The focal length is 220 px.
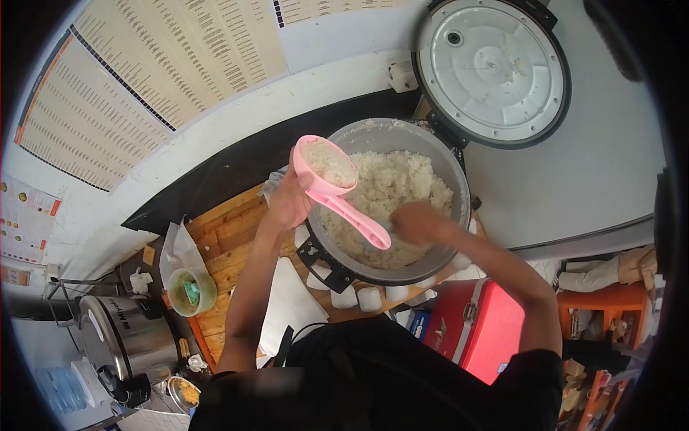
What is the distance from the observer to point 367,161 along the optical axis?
587 millimetres

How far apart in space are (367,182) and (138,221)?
0.821 m

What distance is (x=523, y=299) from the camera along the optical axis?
252mm

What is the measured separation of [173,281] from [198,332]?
0.242 m

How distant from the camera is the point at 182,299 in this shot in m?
0.667

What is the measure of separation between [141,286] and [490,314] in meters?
1.262

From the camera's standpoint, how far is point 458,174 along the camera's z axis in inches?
17.16

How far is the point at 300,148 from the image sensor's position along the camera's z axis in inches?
10.59

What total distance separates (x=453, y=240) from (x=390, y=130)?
0.954 feet

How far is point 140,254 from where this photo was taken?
711 mm

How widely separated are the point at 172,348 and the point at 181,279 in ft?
0.953

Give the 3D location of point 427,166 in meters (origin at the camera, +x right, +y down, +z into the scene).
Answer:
(0.227, -0.142, 0.506)

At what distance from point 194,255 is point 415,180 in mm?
797

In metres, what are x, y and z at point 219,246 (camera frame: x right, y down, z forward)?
(-0.432, 0.089, 0.732)

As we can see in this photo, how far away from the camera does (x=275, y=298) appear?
0.662 metres

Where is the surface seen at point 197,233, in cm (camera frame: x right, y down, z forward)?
(-55.1, 4.0, 75.2)

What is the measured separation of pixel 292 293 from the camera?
67.8cm

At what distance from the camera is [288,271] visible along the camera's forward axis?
0.694 m
